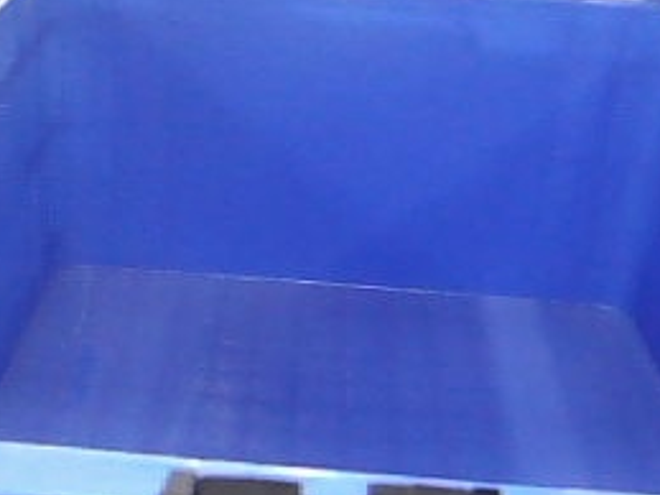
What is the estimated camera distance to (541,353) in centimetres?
60.7

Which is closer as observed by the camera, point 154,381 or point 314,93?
point 154,381

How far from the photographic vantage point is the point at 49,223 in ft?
2.01

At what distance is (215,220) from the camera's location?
638mm

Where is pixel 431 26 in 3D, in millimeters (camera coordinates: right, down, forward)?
(47, -103, 595)

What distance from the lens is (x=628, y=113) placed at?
1.992ft

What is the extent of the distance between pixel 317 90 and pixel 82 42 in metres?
0.11

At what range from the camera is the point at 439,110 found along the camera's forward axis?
613 mm

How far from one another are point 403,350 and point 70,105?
0.20 m

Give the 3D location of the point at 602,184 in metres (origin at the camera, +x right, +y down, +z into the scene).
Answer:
(0.134, -0.030, 0.627)

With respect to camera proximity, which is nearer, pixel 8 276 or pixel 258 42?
pixel 8 276

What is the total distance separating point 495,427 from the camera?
1.772ft

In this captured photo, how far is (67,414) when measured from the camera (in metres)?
0.52

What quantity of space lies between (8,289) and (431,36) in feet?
0.74

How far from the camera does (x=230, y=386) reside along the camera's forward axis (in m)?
0.56

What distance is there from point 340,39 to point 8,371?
8.47 inches

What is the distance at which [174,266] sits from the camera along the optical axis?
65.3cm

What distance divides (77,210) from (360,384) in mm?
173

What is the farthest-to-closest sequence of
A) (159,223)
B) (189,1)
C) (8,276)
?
(159,223) > (189,1) > (8,276)

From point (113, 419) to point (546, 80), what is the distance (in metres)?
0.26

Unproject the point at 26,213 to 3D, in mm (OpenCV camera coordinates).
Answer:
(-135, -15, 560)

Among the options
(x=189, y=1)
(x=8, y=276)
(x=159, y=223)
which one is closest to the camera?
(x=8, y=276)

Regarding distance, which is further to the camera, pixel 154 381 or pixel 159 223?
pixel 159 223
